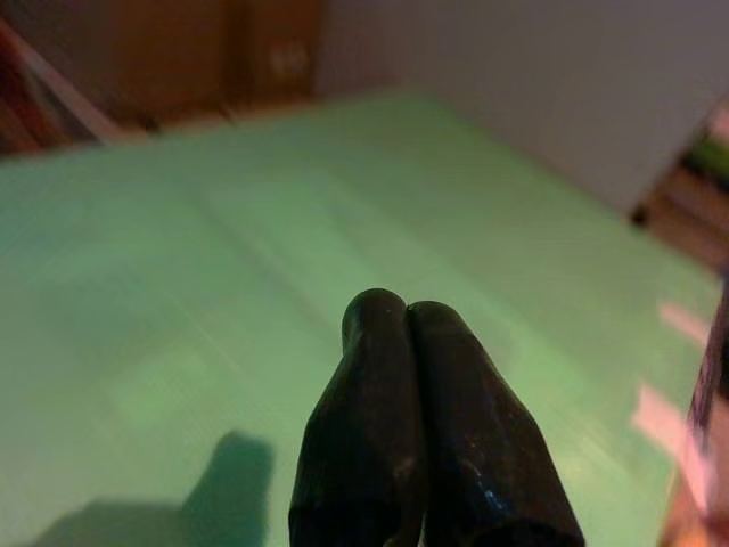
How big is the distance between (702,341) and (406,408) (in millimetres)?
475

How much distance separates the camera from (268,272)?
0.310 metres

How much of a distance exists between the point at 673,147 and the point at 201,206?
1.616 ft

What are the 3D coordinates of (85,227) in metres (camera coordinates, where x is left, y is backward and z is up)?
(0.186, -0.292, 0.036)

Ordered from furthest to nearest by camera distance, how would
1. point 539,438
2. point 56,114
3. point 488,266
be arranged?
point 56,114, point 488,266, point 539,438

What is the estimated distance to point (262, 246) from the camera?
0.326 m

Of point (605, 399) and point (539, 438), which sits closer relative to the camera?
point (539, 438)

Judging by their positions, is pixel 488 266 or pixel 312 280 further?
pixel 488 266

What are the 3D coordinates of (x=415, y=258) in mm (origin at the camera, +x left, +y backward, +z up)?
(-36, -370, 19)

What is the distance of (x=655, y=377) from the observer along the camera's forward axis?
1.186 feet

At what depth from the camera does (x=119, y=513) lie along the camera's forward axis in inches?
7.48

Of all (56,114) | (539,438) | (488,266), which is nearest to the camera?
(539,438)

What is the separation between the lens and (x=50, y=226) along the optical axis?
284 millimetres

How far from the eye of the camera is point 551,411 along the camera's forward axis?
302mm

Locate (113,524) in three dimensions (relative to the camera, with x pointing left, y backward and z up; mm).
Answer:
(107, -187, -101)

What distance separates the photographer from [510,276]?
1.290 ft

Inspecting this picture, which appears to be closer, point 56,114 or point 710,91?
point 710,91

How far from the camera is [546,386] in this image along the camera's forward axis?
1.037 ft

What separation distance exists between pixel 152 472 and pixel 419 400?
0.615 ft

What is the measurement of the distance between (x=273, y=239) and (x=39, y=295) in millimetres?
147

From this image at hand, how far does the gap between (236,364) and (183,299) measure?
5.6 cm

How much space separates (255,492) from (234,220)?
0.643ft

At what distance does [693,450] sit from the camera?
0.320m
